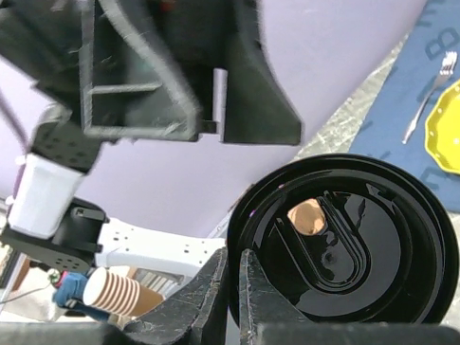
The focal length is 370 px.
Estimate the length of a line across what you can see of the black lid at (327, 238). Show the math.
Actual span ≈ 8.5 cm
Opposite edges: (228, 238), (455, 238)
Span in pixels = 455 - 228 = 227 px
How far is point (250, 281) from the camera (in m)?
0.106
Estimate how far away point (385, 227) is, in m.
0.152
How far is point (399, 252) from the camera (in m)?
0.152
